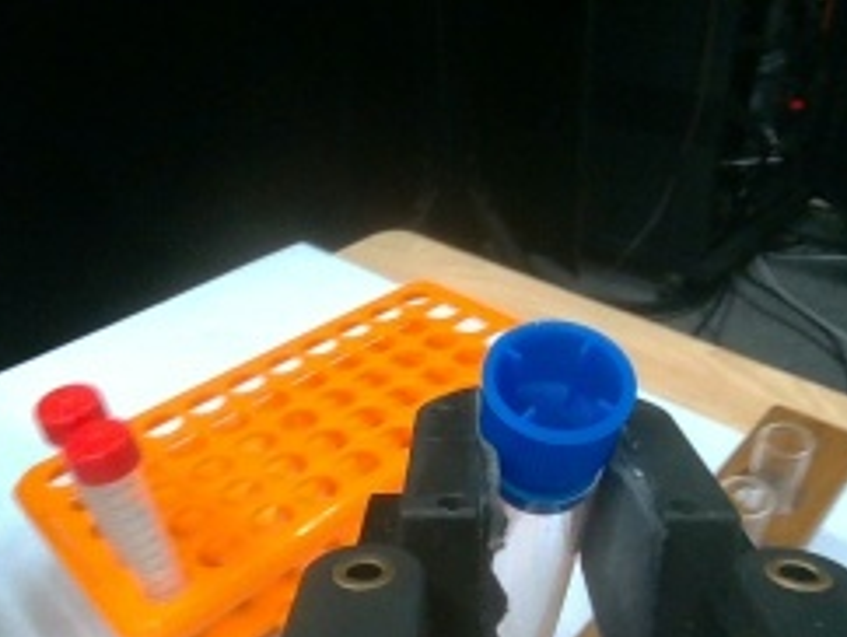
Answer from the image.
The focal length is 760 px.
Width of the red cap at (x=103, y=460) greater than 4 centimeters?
No
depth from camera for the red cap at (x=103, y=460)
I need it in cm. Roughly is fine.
About 22 centimeters
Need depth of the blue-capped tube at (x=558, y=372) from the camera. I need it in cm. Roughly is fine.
About 7 centimeters
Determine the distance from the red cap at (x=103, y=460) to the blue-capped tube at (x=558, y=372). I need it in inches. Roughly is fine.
About 7 inches
